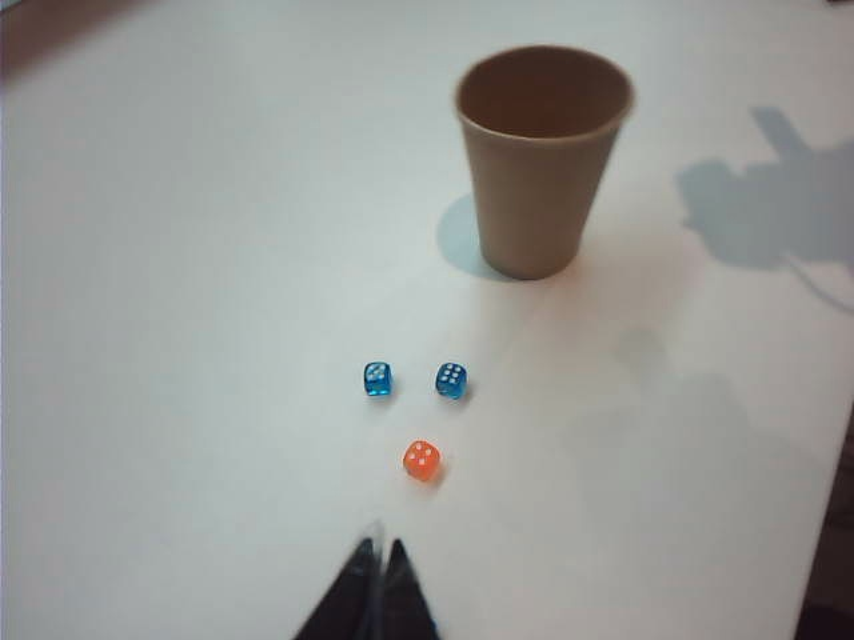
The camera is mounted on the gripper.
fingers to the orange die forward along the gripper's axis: 0.12 metres.
